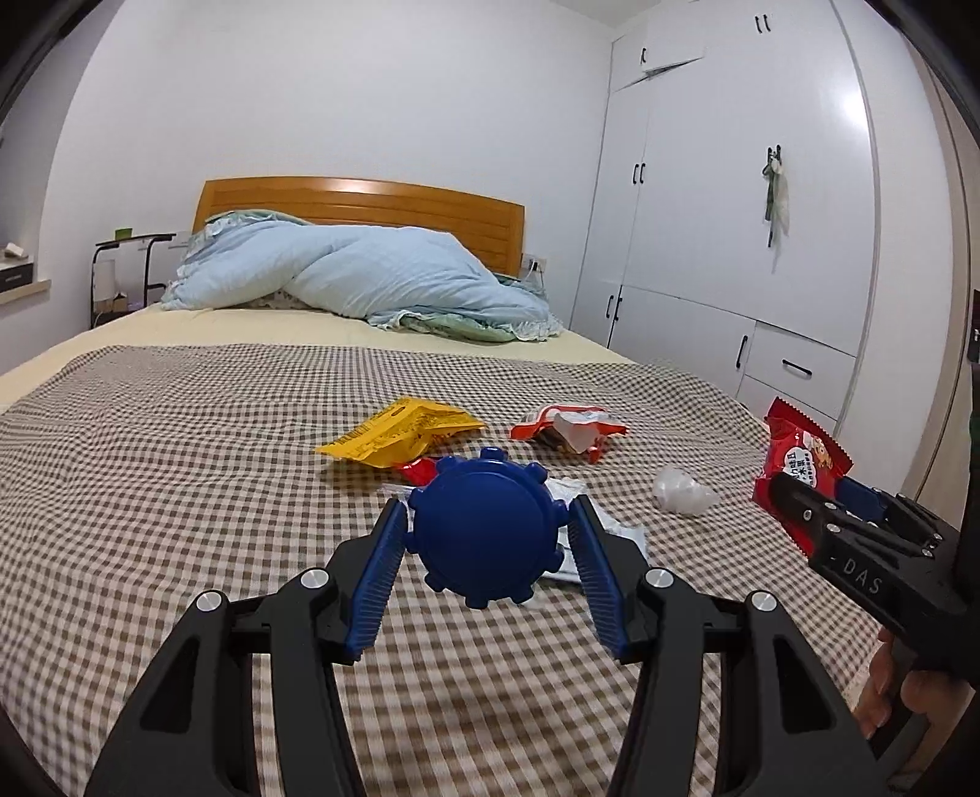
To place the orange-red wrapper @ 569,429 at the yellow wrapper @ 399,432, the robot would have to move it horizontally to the left in the image.
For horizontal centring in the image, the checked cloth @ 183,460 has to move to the right.
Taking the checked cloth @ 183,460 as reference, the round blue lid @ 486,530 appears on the right side in the photo.
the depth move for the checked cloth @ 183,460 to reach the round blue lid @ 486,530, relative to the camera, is closer
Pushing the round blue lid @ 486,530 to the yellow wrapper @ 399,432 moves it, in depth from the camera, farther
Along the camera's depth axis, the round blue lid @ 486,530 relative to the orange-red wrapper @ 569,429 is closer.
